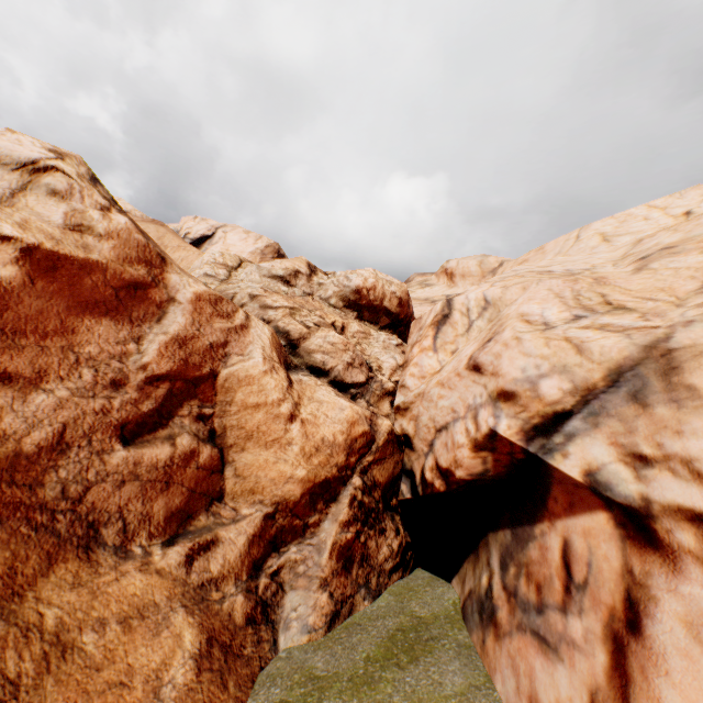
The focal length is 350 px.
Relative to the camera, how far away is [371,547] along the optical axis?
9.77 meters

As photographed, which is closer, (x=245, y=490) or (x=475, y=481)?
(x=475, y=481)

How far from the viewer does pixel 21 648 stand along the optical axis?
4414 millimetres

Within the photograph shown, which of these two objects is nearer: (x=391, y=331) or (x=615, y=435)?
(x=615, y=435)

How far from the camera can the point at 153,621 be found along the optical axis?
5.89 meters

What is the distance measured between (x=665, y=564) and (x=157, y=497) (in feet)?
25.3

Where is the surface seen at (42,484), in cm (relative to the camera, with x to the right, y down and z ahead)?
(-475, 205, 539)

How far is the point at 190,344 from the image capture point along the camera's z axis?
7.29 metres

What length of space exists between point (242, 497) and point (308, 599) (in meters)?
2.99

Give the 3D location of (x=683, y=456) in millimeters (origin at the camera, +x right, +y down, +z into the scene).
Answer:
(3914, 1236, 4141)

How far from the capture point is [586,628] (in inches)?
182

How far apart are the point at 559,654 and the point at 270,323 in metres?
9.05

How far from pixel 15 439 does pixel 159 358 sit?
2.37 metres

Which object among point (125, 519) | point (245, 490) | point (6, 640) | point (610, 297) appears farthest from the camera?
point (245, 490)

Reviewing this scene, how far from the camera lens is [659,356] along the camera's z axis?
16.3 ft

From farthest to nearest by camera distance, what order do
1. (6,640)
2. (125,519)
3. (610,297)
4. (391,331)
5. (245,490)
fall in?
(391,331) > (245,490) > (610,297) > (125,519) > (6,640)

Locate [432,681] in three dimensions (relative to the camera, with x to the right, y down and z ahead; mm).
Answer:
(1532, 6262, 6668)

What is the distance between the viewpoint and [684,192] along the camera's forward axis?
13.1 m

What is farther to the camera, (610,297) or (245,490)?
(245,490)

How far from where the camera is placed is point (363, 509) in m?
9.32

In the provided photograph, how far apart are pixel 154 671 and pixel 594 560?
22.2 ft

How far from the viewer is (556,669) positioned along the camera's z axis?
16.3ft

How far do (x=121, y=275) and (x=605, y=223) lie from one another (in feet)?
55.4
